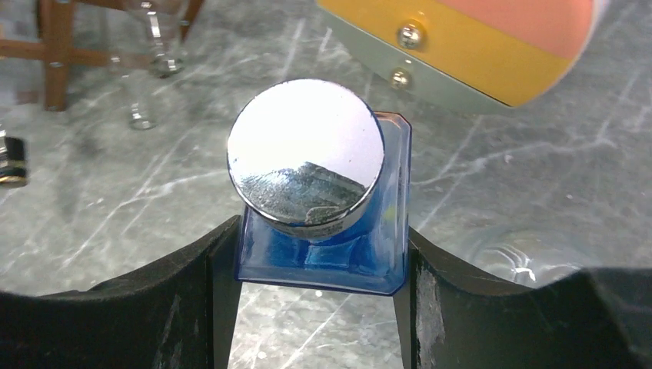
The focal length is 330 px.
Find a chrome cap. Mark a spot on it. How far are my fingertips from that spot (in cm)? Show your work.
Where the fingertips would meet: pixel (319, 225), depth ≈ 14.9 cm
Chrome cap: pixel (306, 145), depth ≈ 8.4 cm
Forward = object depth − fingertip depth = 8.4 − 14.9 = -6.5 cm
Right of the fingertips ≈ -0.1 cm
Down from the fingertips ≈ -2.8 cm
Total distance = √(forward² + right² + down²) = √((-6.5)² + (-0.1)² + (-2.8)²) = 7.1 cm
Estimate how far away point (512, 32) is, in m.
0.222
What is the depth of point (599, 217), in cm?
36.1
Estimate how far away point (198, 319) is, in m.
0.091
